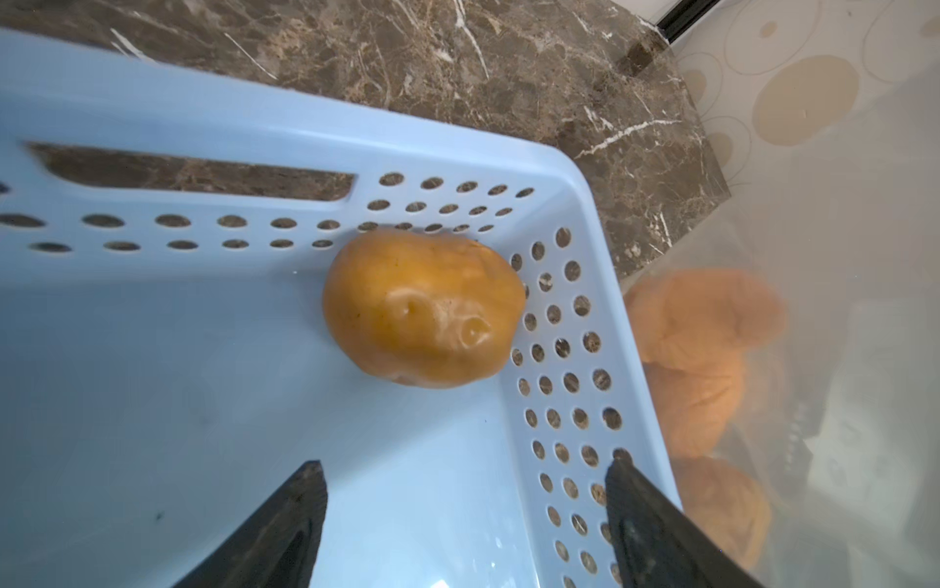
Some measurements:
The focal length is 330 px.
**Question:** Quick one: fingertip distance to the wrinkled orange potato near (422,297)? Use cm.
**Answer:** 5.7

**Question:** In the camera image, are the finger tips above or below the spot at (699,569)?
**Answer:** above

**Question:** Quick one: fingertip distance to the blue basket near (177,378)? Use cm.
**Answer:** 10.7

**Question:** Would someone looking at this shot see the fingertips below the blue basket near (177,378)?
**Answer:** yes

